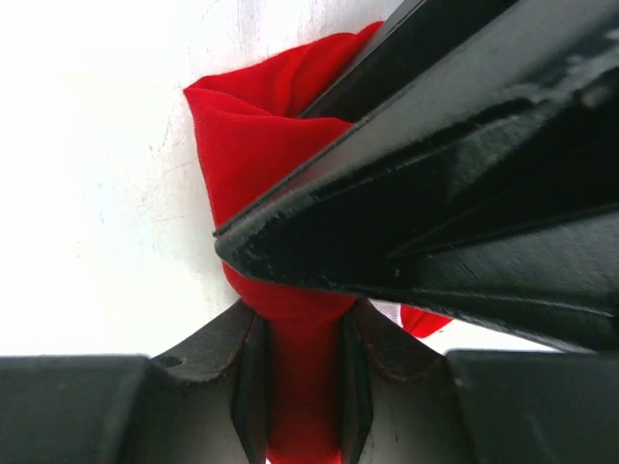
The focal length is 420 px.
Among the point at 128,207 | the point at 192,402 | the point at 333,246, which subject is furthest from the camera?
the point at 128,207

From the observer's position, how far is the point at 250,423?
0.276 feet

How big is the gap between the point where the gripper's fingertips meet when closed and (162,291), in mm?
51

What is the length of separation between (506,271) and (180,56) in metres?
0.10

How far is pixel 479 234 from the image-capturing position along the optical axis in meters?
0.07

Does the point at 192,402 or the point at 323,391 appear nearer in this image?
the point at 192,402

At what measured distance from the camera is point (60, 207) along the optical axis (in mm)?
132

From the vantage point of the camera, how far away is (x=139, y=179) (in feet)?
0.43

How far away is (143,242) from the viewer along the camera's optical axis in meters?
0.14

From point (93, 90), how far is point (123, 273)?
2.37 inches

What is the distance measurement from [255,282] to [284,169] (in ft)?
0.09

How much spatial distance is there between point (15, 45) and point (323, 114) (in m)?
0.09

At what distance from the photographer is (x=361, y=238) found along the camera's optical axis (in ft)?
0.26

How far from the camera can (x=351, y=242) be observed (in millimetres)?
80

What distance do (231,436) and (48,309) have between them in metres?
0.11

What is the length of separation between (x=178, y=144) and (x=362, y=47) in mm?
62

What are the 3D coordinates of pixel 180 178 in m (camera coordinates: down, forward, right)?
(-0.017, 0.135, -0.041)

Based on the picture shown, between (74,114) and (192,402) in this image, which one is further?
(74,114)

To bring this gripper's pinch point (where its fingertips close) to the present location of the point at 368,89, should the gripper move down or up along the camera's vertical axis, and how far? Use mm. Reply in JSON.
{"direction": "up", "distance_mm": 56}

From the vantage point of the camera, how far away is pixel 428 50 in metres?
0.10

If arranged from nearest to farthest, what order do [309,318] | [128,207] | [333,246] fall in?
[333,246], [309,318], [128,207]

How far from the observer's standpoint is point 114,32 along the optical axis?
0.12m

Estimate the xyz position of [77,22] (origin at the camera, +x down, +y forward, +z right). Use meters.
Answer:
(-0.057, 0.113, -0.063)

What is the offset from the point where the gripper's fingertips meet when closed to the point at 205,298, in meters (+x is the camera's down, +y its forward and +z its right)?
(0.006, 0.004, -0.036)

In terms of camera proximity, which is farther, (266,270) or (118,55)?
(118,55)

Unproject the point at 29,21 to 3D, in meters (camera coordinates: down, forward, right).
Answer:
(-0.056, 0.111, -0.075)

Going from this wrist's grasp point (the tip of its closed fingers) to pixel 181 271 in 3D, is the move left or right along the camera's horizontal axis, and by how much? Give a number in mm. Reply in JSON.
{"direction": "left", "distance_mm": 43}
